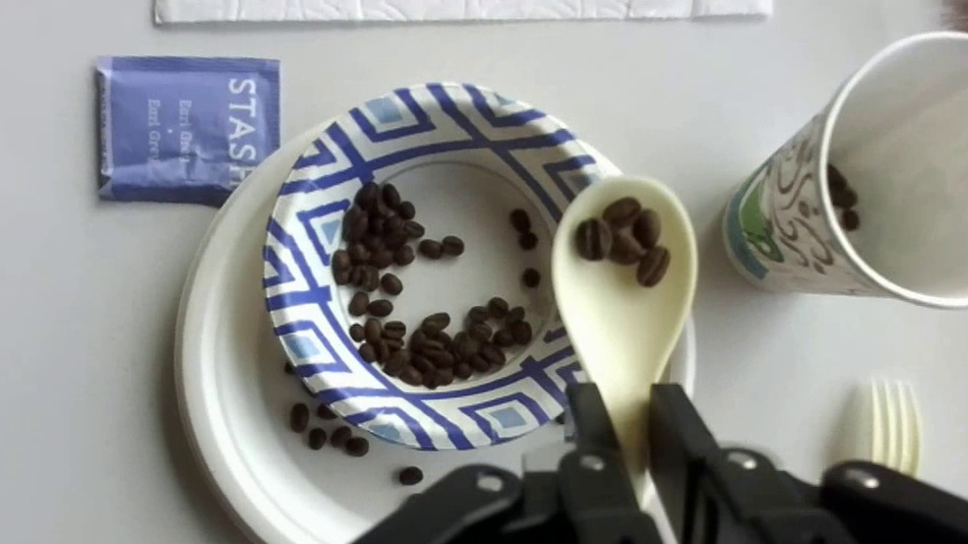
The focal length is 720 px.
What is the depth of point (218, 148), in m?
0.31
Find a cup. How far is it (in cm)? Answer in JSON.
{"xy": [928, 177], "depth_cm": 29.5}
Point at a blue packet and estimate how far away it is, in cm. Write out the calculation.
Pixel: (190, 129)
Edges: (95, 129), (279, 133)
Span in the image = √((279 - 95)² + (133 - 129)²) = 184 px
Physical span ≈ 7.8 cm
Distance = focal length · physical span / span in the image = 720 · 7.8 / 184 = 30.5 cm
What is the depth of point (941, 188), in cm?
29.0
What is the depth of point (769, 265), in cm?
30.5
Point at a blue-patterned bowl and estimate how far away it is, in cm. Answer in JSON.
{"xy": [454, 123], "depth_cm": 30.3}
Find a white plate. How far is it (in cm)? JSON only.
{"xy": [237, 433], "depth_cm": 31.3}
